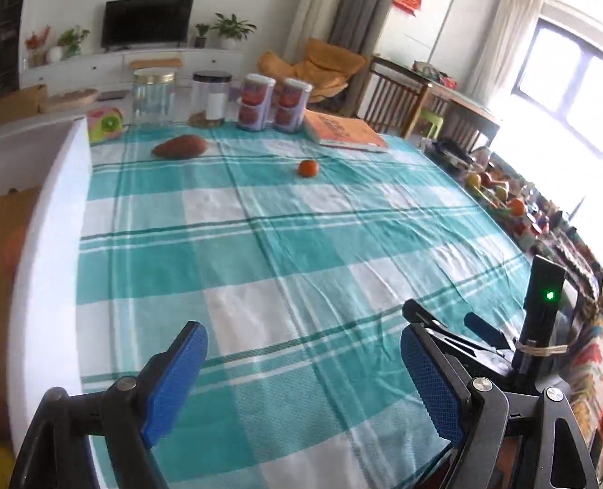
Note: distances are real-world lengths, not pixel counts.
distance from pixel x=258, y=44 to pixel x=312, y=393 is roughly 3.09 meters
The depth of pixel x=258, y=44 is 2.35 meters.
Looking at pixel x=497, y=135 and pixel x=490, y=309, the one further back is pixel x=497, y=135.
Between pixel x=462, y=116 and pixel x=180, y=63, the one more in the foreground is pixel x=180, y=63.
